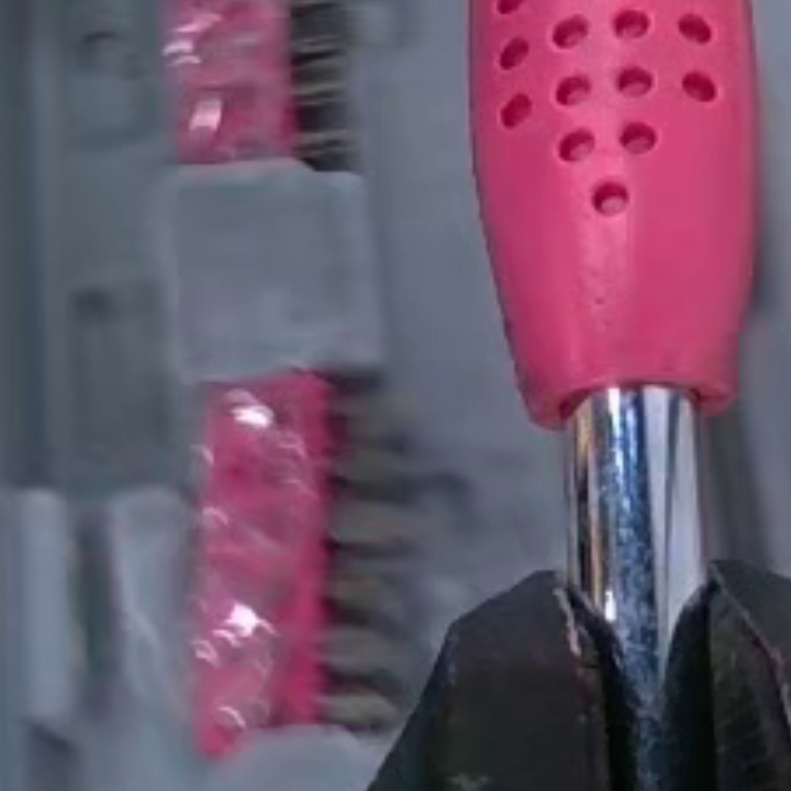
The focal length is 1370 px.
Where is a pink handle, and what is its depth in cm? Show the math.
Position in the image: (610, 54)
Opposite edges: (475, 44), (751, 37)
Apparent span = √((751 − 475)² + (44 − 37)²) = 276 px
Physical span ≈ 2.2 cm
Distance = focal length × physical span ÷ apparent span = 1370 × 2.2 ÷ 276 = 10.9 cm
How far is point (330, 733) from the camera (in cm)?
16.9
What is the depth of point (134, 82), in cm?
20.3
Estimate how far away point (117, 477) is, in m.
0.19
